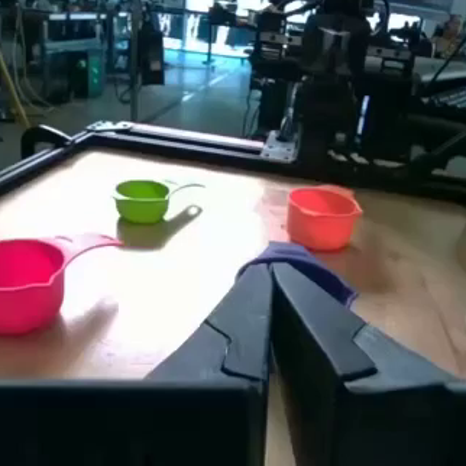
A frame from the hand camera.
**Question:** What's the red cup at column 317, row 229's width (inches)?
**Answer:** approximately 3.1 in

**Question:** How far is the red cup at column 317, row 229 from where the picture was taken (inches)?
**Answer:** approximately 20.6 in

